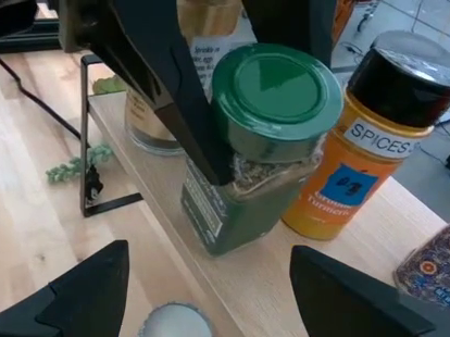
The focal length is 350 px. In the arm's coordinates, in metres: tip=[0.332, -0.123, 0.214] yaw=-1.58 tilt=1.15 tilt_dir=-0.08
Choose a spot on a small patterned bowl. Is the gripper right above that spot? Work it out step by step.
Small patterned bowl: at (176, 334)
Spot straight below the gripper: below the picture
Offset right in the picture: about 0.017 m
Offset up in the picture: about 0.058 m
Picture right, in the arm's axes = (cos(yaw), sin(yaw)) = (cos(-1.58), sin(-1.58)) = (-0.009, -1.000)
Picture up, in the arm's axes = (-sin(yaw), cos(yaw)) = (1.000, -0.009)
Move = offset right * picture right + offset up * picture up = 0.017 * (-0.009, -1.000) + 0.058 * (1.000, -0.009) = (0.058, -0.018) m
New position = tip + move = (0.332, -0.123) + (0.058, -0.018) = (0.390, -0.141) m
Length of the move = sqrt(0.058^2 + (-0.018)^2) = 0.061 m
Lined up (within 0.02 m)? 0.061 >= 0.02, so no
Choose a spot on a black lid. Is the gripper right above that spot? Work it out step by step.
Black lid: at (401, 85)
Spot straight below the gripper: below the picture
Offset right in the picture: about 0.081 m
Offset up in the picture: about 0.076 m
Picture right, in the arm's axes = (cos(yaw), sin(yaw)) = (cos(-1.58), sin(-1.58)) = (-0.009, -1.000)
Picture up, in the arm's axes = (-sin(yaw), cos(yaw)) = (1.000, -0.009)
Move = offset right * picture right + offset up * picture up = 0.081 * (-0.009, -1.000) + 0.076 * (1.000, -0.009) = (0.075, -0.082) m
New position = tip + move = (0.332, -0.123) + (0.075, -0.082) = (0.407, -0.205) m
Length of the move = sqrt(0.075^2 + (-0.082)^2) = 0.111 m
Lined up (within 0.02 m)? 0.111 >= 0.02, so no
